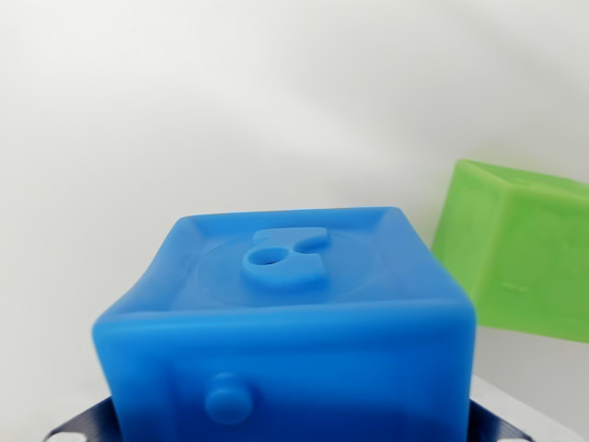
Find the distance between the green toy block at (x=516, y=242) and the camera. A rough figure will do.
163 millimetres
